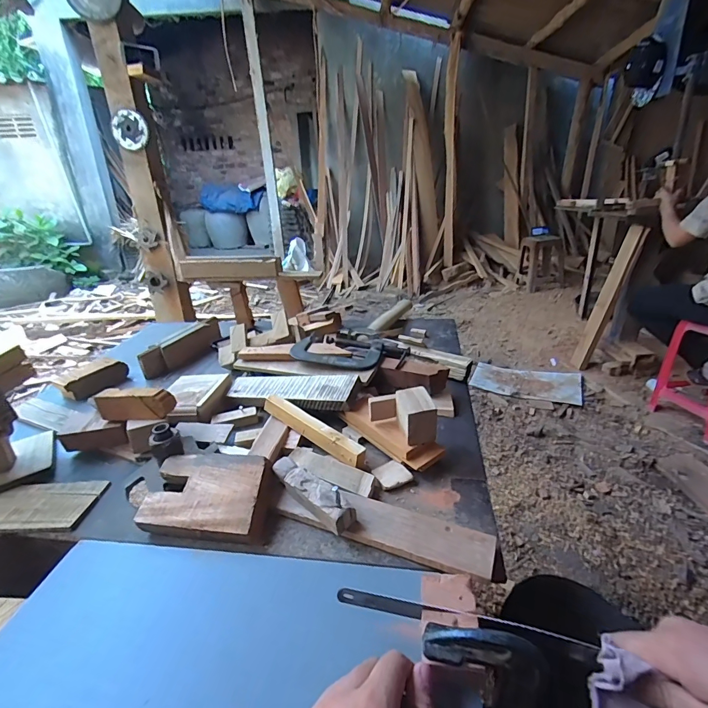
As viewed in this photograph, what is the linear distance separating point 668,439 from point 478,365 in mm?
934

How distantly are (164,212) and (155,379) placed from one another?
1352 millimetres

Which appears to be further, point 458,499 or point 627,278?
point 627,278

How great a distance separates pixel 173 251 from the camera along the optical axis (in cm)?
187.3

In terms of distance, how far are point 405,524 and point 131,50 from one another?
7.007 ft

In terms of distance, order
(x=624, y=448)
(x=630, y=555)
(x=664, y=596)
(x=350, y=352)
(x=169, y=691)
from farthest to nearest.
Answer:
(x=624, y=448)
(x=630, y=555)
(x=664, y=596)
(x=350, y=352)
(x=169, y=691)

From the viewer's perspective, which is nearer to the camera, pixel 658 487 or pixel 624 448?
pixel 658 487

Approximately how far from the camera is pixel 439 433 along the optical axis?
0.56 metres

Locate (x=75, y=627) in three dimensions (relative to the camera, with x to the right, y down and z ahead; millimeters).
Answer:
(-240, 236, 342)

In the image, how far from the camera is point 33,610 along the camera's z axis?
1.170ft

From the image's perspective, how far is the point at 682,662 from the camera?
267 mm

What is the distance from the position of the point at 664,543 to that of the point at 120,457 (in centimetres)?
144.0

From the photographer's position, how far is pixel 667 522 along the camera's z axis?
1.23m

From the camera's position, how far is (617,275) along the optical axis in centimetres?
197.2

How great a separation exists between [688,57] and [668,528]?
1742 mm

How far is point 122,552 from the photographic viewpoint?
0.40 meters

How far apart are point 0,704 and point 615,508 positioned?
1.53 meters

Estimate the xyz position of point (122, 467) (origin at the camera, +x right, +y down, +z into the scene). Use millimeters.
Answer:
(-311, 152, 532)

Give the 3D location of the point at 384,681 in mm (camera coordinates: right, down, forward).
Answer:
(19, 202, 244)

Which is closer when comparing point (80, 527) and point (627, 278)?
point (80, 527)

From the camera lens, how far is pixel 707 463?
141.0cm

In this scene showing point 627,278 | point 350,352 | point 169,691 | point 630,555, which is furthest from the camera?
point 627,278

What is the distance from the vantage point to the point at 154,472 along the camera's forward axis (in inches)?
19.40
